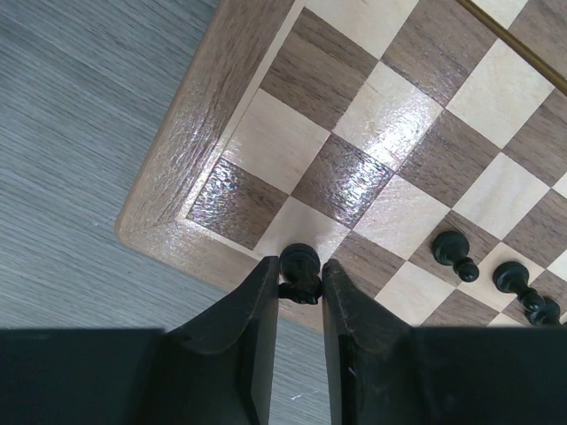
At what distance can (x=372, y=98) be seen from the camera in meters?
0.136

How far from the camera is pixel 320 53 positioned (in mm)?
130

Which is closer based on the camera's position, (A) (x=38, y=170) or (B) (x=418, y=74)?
(B) (x=418, y=74)

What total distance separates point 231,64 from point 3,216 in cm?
13.5

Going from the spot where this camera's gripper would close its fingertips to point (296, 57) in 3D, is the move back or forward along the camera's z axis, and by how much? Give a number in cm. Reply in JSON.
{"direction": "back", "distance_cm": 1.9}

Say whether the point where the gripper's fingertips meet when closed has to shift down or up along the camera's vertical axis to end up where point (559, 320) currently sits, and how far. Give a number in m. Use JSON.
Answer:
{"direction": "down", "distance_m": 0.033}

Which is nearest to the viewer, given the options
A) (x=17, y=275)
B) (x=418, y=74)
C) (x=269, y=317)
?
(x=269, y=317)

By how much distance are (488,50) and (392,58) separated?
0.111ft

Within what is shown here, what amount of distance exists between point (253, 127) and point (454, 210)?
0.089 m

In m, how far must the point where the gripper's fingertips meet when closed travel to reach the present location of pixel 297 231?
0.016

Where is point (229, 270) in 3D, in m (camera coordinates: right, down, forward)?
(-0.023, 0.025, 0.168)

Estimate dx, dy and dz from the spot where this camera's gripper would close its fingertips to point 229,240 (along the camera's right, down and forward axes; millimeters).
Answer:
(-28, -8, 12)

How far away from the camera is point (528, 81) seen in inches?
5.26

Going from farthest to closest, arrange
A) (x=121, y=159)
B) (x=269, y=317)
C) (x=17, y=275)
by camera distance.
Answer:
1. (x=17, y=275)
2. (x=121, y=159)
3. (x=269, y=317)

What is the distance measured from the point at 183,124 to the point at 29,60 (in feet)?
0.232

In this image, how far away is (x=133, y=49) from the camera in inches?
6.04

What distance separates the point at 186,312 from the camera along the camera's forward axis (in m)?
0.211

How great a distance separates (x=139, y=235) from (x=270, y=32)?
9.4 centimetres

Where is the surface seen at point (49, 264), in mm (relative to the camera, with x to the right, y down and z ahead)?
(-116, 26, 195)

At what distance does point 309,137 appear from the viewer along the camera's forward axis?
0.142 meters

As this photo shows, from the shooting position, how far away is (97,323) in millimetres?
213

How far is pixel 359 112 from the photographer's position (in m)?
0.138

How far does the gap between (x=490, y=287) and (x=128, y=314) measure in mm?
186

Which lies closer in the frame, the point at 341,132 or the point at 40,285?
the point at 341,132

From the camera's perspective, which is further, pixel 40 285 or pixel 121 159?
pixel 40 285

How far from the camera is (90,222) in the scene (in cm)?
18.6

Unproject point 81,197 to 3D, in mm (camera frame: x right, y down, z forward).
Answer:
(-92, -7, 180)
